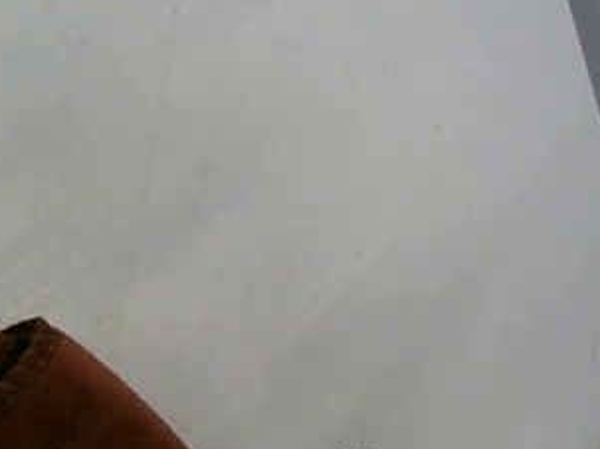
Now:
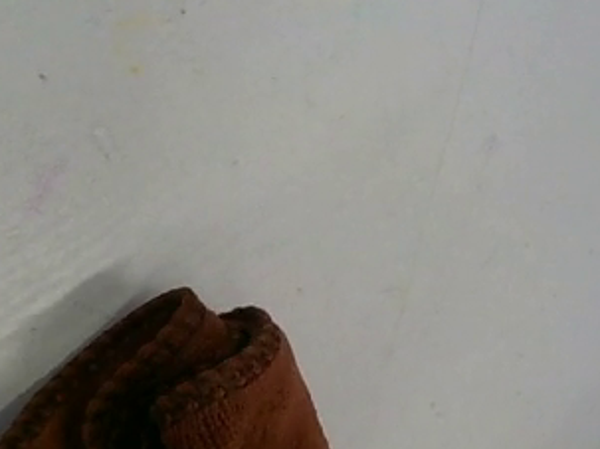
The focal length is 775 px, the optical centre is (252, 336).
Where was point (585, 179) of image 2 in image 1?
[335, 185]
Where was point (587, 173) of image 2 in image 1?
[337, 180]
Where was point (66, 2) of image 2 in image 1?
out of view
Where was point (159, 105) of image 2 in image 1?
out of view
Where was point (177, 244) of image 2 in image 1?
out of view
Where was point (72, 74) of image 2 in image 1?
out of view
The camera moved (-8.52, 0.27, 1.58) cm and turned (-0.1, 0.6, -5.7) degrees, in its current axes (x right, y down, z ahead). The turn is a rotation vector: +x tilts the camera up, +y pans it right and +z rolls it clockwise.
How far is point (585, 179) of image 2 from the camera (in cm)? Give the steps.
In image 1: (335, 185)
Lens distortion: small
With the camera's turn undone = (335, 185) rotated by (0.1, -0.6, 5.7) degrees = (341, 192)
Parallax in x = 341 - 585 = -244 px
Pixels from centre = 341 - 252 = 89 px
Depth = (focal length · move right - pixels from centre · move ahead) / parallax = (775 · (-8.52) - 89 · 1.58) / (-244) = (-6603 - 140.62) / (-244) = -6743.62 / (-244) = 27.6 cm
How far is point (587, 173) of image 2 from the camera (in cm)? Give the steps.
In image 1: (337, 180)
Lens distortion: small
With the camera's turn undone = (337, 180) rotated by (0.1, -0.6, 5.7) degrees = (344, 188)
Parallax in x = 344 - 587 = -243 px
Pixels from centre = 344 - 252 = 92 px
Depth = (focal length · move right - pixels from centre · move ahead) / parallax = (775 · (-8.52) - 92 · 1.58) / (-243) = (-6603 - 145.36) / (-243) = -6748.36 / (-243) = 27.8 cm
